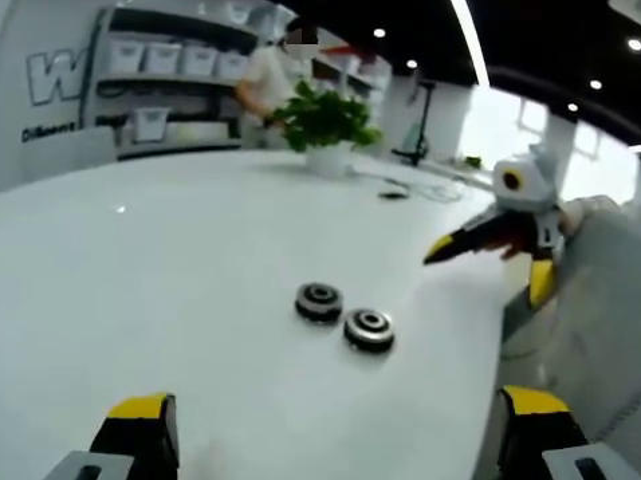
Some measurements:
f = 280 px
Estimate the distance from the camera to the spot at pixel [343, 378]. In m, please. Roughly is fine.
0.19 m
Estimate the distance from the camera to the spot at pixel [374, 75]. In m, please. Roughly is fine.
4.01 m
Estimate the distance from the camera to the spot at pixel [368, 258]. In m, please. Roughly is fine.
0.38 m
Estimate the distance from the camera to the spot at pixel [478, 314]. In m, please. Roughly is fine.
0.29 m
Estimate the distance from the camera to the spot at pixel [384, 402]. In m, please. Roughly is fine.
0.17 m
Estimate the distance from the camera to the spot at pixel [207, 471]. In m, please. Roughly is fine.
0.11 m
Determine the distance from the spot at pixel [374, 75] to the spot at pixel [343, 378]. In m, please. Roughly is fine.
4.79 m
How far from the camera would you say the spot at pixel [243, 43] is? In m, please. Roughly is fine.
2.21 m
